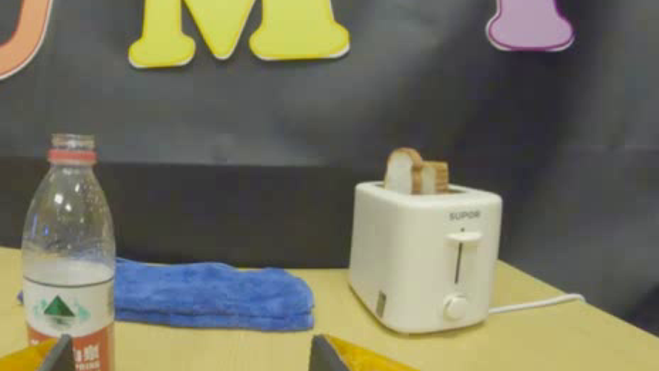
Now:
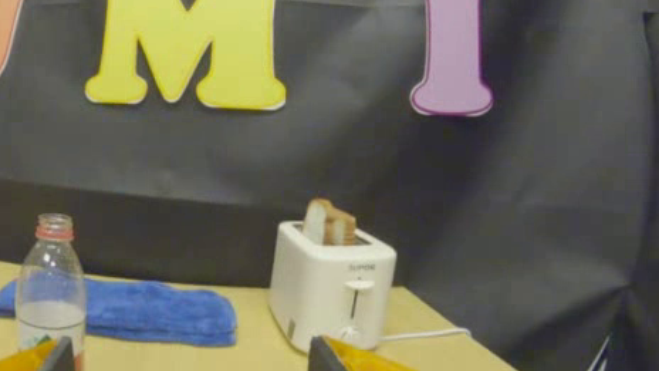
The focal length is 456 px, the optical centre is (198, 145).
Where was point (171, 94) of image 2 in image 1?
[222, 50]
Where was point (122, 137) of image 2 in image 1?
[172, 102]
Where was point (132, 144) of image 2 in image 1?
[184, 108]
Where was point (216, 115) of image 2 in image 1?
[274, 69]
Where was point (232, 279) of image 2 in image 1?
[304, 257]
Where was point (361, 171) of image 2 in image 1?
[442, 120]
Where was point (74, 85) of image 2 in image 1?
[117, 53]
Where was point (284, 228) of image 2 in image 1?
[363, 188]
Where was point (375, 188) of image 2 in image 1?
[460, 139]
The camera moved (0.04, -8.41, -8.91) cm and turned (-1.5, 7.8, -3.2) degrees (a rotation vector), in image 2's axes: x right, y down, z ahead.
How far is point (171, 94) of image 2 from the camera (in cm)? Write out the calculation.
Match in image 1: (222, 50)
Lens distortion: too large to triangulate
Depth by eye ≈ 77.0 cm
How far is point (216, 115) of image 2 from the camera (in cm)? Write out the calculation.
Match in image 1: (274, 69)
Lens distortion: too large to triangulate
Depth by eye ≈ 75.2 cm
